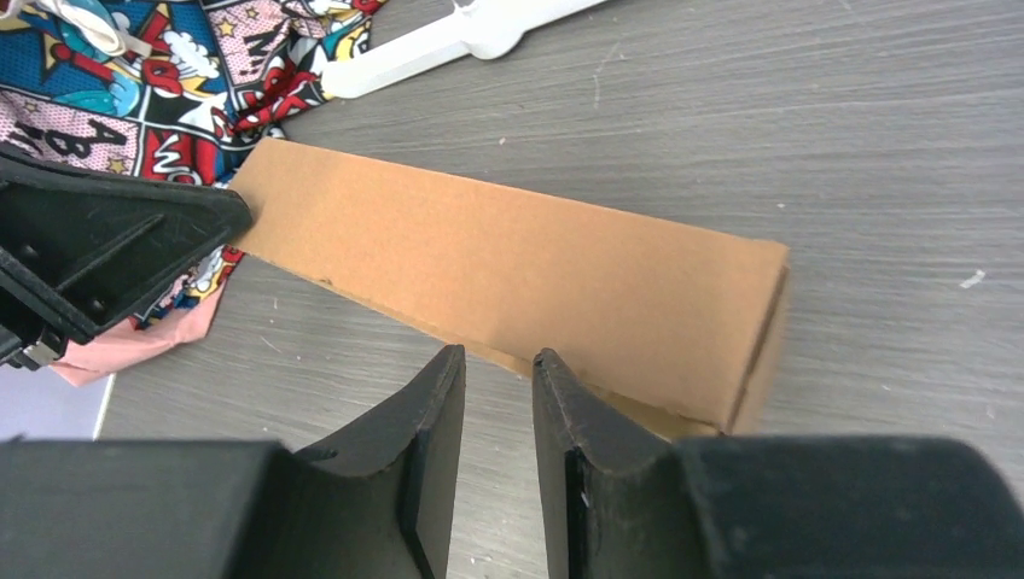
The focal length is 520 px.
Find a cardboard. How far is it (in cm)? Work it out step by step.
Position in the image: (517, 270)
Endpoints: (487, 358), (522, 191)
Apparent size = sqrt((522 - 487)**2 + (358 - 191)**2) = 171 px
Physical size ~ 6.3 cm
Distance from the camera = focal length * physical size / apparent size = 520 * 6.3 / 171 = 19.2 cm
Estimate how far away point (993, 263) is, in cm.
27.0
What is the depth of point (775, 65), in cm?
34.2
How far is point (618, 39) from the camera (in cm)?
40.0
